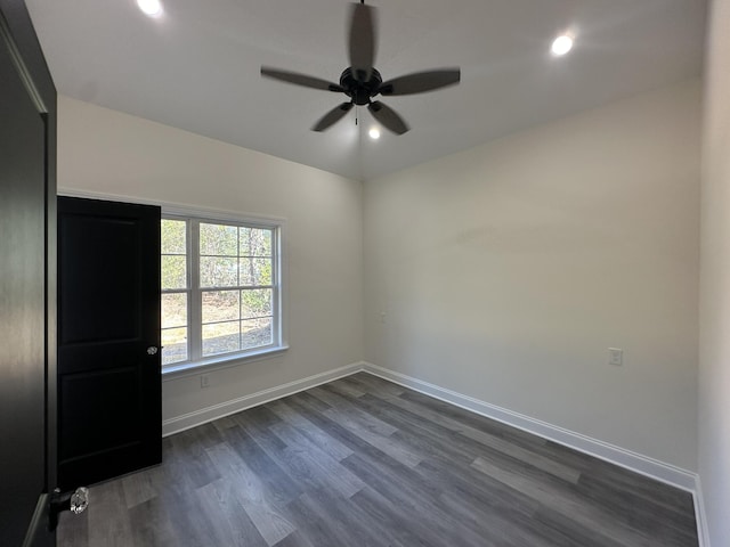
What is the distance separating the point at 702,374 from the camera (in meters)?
1.93

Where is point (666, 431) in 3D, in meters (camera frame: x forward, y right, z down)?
(2.17, 2.17, 1.14)

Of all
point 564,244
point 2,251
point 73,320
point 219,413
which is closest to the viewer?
point 2,251

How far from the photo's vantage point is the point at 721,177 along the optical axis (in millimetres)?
1400

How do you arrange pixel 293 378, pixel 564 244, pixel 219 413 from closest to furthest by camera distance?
pixel 564 244 < pixel 219 413 < pixel 293 378

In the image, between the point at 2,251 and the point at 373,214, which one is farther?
the point at 373,214

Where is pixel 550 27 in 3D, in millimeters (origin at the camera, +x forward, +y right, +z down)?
(1891, 1162, -1541)

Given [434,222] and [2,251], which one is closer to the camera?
[2,251]

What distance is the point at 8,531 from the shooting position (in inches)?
18.5

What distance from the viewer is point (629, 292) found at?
2.32m

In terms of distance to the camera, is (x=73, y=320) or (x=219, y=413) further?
(x=219, y=413)

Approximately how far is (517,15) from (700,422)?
2.82 meters

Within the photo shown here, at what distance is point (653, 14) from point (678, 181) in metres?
1.08

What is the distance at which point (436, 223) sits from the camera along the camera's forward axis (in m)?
3.59

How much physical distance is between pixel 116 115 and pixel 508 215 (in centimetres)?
362

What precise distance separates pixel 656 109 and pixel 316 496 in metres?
3.66

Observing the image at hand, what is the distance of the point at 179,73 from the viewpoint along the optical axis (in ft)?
7.48

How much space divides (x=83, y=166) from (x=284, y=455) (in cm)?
283

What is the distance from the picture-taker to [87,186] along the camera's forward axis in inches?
95.0

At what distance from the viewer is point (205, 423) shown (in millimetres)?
2986

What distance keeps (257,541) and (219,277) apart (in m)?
2.32

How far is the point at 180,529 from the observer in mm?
1796

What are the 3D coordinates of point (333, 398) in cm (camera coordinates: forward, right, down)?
(355, -37, 147)
